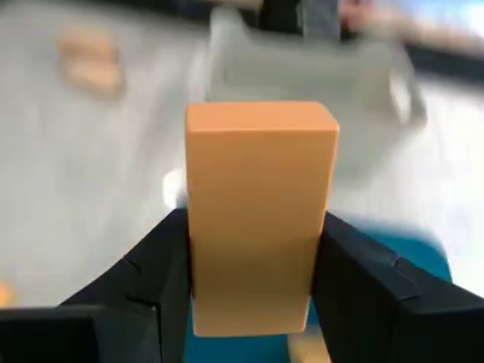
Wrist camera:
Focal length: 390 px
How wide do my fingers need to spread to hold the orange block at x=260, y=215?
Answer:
~2.9 cm
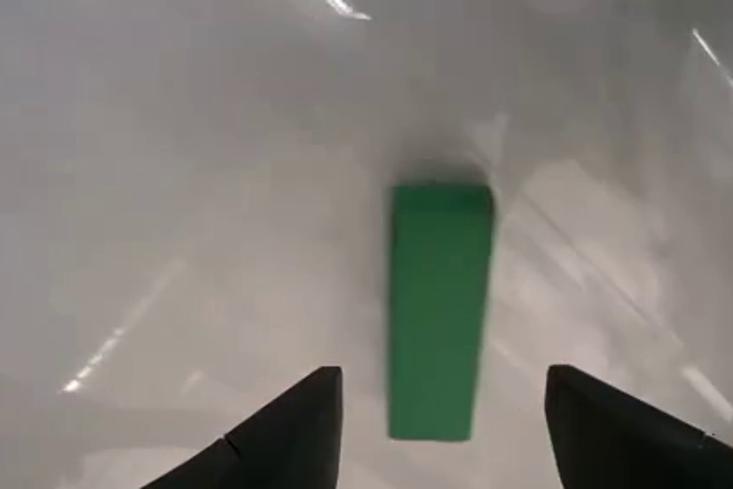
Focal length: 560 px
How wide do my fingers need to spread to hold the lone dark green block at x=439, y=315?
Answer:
~2.5 cm
